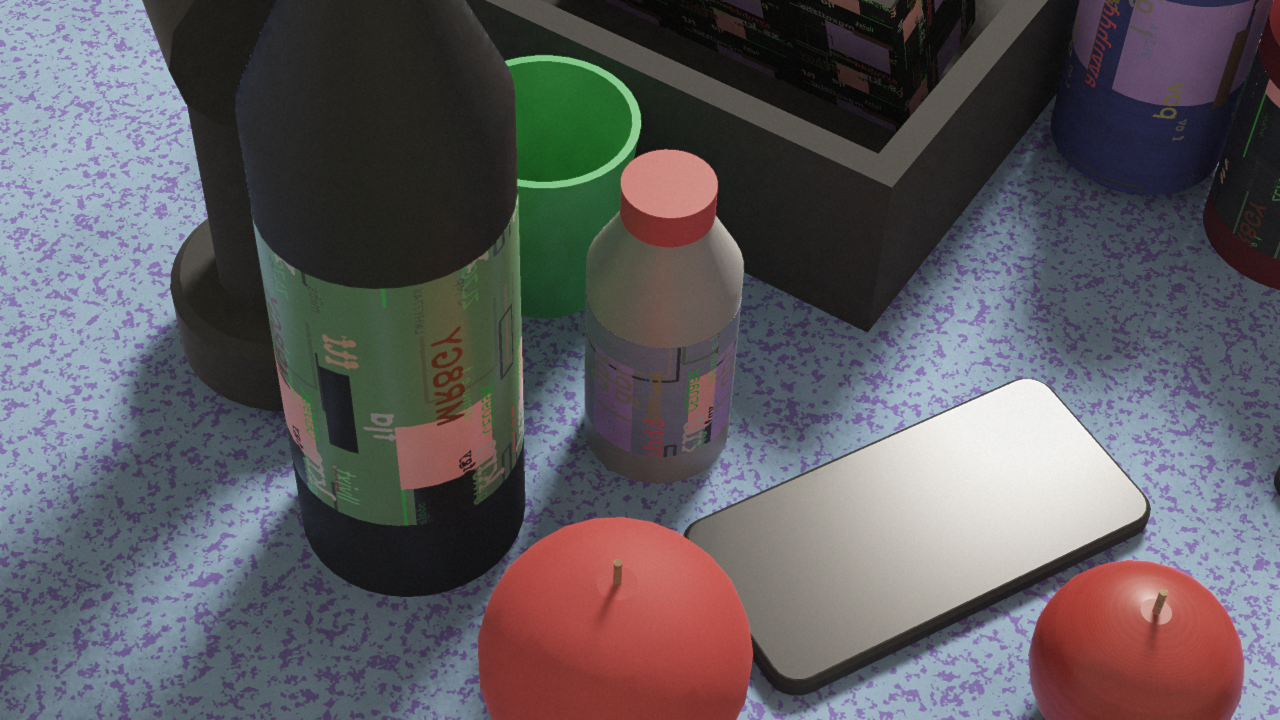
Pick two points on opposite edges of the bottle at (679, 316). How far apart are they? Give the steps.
Real span ≈ 5.0 cm
Edge pixels: (585, 314), (739, 318)
Apparent span = √((739 − 585)² + (318 − 314)²) = 154 px
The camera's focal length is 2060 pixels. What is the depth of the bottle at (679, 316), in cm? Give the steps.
Depth = focal length × real span ÷ apparent span = 2060 × 5.0 ÷ 154 = 66.9 cm
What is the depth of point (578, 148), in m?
0.758
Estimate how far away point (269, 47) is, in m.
0.535
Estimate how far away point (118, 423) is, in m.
0.722
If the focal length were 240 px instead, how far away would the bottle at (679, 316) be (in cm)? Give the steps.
Depth = focal length × real span ÷ apparent span = 240 × 5.0 ÷ 154 = 7.8 cm
